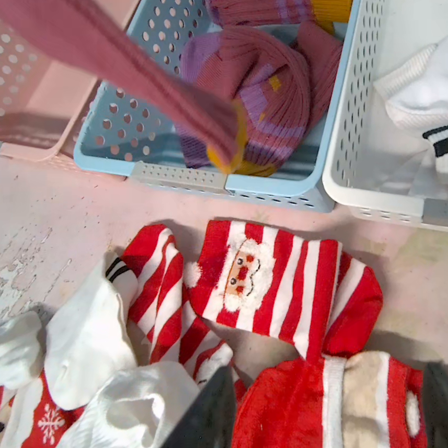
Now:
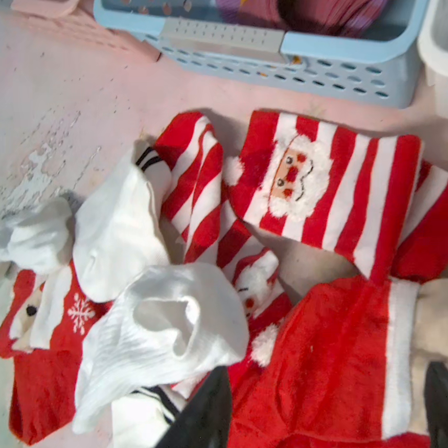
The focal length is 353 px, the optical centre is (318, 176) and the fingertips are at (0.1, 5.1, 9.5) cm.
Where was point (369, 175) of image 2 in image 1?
[302, 272]
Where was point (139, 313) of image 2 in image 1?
[111, 414]
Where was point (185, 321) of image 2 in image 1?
[151, 416]
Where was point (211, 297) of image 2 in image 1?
[174, 392]
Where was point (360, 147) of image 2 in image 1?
[296, 247]
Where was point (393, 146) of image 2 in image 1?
[318, 248]
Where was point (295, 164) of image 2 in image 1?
[245, 264]
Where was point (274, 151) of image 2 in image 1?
[227, 255]
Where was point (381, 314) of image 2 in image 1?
[317, 388]
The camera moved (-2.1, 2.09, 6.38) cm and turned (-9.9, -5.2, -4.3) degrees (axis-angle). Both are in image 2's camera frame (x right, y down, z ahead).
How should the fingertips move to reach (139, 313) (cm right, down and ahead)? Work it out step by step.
Match in image 1: (111, 414)
Lens distortion: small, but non-square pixels can throw off triangulation
Depth by eye ≈ 18.5 cm
Right of the camera ≈ -9.4 cm
Down from the camera ≈ 6.7 cm
Offset = (right, down, depth) − fingertips = (-9.4, 6.7, 18.5) − (0.1, 5.1, 9.5) = (-9.5, 1.6, 9.0) cm
Would the fingertips close on that exact spot? no
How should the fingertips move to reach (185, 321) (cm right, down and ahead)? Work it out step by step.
Match in image 1: (151, 416)
Lens distortion: small
With the camera's turn undone = (151, 416) rotated by (9.9, 5.2, 4.3) degrees = (188, 319)
Shift in x = 188 − 185 = 3 px, too small to triangulate
Depth by eye ≈ 18.5 cm
Right of the camera ≈ -7.0 cm
Down from the camera ≈ 7.1 cm
Offset = (right, down, depth) − fingertips = (-7.0, 7.1, 18.5) − (0.1, 5.1, 9.5) = (-7.1, 2.0, 9.0) cm
Would the fingertips close on that exact spot? no
